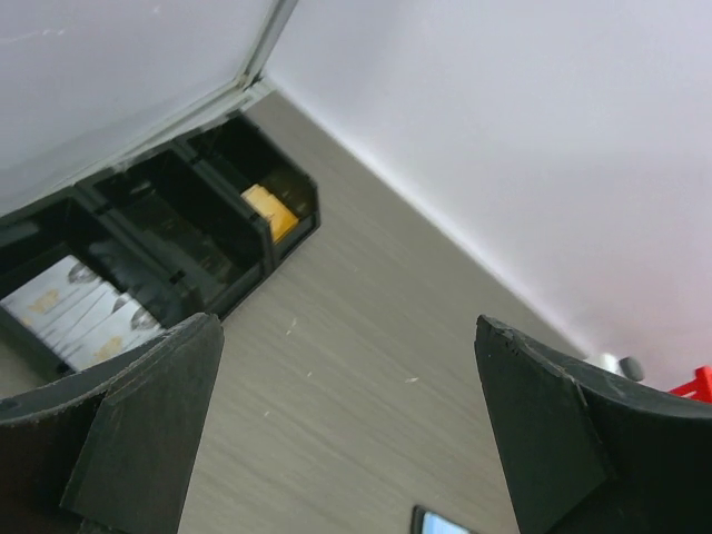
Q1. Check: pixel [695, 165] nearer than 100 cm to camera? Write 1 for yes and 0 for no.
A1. 1

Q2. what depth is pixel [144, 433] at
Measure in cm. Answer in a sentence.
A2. The distance from the camera to pixel [144, 433] is 9.3 cm.

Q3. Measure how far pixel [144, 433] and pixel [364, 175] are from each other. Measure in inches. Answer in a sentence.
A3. Pixel [144, 433] and pixel [364, 175] are 28.0 in apart.

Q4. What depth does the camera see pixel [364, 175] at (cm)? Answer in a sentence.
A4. Pixel [364, 175] has a depth from the camera of 77.2 cm.

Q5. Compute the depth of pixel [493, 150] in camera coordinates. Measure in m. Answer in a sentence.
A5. In this image, the depth of pixel [493, 150] is roughly 0.738 m.

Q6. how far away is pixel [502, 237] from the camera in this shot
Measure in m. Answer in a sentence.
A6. In this image, the depth of pixel [502, 237] is roughly 0.838 m.

